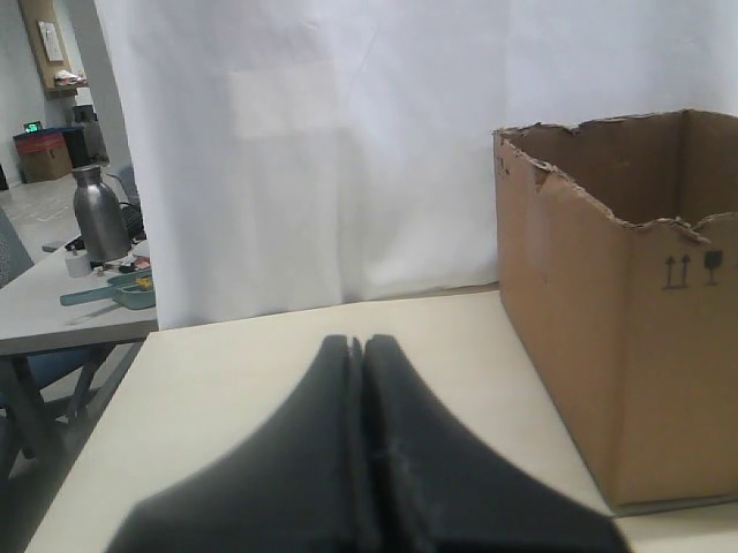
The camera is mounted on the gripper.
How far off is the white curtain near [346, 150] from whoever took this picture? No need to be exact. Reply in plain English.
Answer:
Approximately 64 cm.
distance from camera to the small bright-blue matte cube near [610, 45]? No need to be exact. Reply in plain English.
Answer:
I can't find the small bright-blue matte cube in this picture.
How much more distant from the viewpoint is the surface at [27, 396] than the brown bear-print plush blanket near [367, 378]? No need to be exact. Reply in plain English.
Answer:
I can't spot any brown bear-print plush blanket.
